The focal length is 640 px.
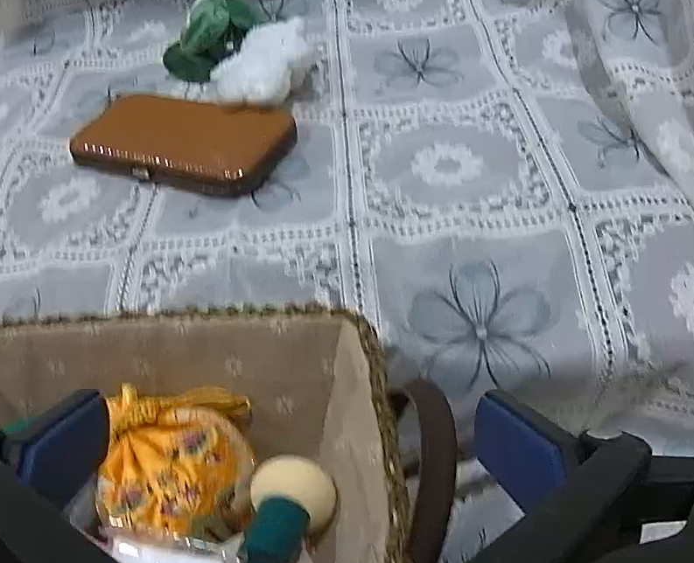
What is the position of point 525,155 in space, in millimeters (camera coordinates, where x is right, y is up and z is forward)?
(109, 76, 384)

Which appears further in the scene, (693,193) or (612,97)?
(612,97)

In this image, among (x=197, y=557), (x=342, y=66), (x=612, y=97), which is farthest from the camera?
(x=342, y=66)

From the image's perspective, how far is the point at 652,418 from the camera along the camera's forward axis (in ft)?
1.042

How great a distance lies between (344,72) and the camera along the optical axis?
490 mm

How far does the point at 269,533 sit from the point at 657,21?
0.412 m

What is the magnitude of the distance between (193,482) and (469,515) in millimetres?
128

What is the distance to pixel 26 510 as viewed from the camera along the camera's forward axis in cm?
6.7

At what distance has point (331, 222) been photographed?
13.82 inches

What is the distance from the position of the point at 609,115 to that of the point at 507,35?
0.125 meters

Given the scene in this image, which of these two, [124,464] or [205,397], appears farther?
[205,397]

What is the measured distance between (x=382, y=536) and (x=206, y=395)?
12.7 cm

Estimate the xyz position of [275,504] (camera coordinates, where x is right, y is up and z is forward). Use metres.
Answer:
(-0.029, -0.096, 0.268)

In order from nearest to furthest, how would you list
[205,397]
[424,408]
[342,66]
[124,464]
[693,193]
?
[424,408] → [124,464] → [205,397] → [693,193] → [342,66]

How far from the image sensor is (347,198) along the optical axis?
0.373m

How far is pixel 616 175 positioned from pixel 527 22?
0.209 meters

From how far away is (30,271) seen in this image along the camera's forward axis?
13.67 inches

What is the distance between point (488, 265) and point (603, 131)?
0.484 feet

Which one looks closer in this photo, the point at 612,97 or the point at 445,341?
the point at 445,341

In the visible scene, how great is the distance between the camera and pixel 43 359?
11.91 inches

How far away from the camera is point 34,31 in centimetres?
58.3

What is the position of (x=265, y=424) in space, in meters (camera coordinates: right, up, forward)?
(-0.040, -0.071, 0.318)

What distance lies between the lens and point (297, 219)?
1.181 ft
